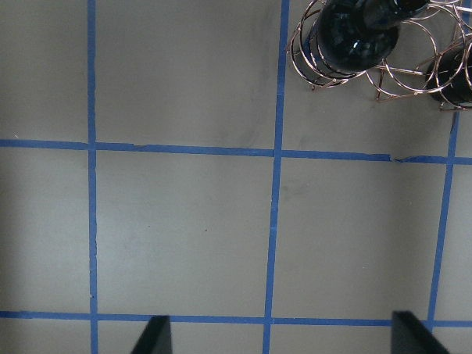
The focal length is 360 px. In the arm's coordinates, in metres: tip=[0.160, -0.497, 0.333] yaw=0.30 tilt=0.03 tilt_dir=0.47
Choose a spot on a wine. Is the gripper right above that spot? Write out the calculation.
Wine: pixel (355, 33)
Spot straight below the gripper: (254, 209)
Error right in the picture ≈ 0.079 m
Error up in the picture ≈ 0.170 m
Picture right, in the arm's axes = (cos(yaw), sin(yaw)) = (cos(0.30), sin(0.30)) = (0.955, 0.296)
Picture up, in the arm's axes = (-sin(yaw), cos(yaw)) = (-0.296, 0.955)
Move = error right · picture right + error up · picture up = 0.079 · (0.955, 0.296) + 0.170 · (-0.296, 0.955) = (0.025, 0.186) m
Target = tip + move = (0.160, -0.497) + (0.025, 0.186) = (0.185, -0.311) m
Distance to move = √(0.025² + 0.186²) = 0.188 m
Lined up (within 0.02 m)? 0.188 ≥ 0.02, so no
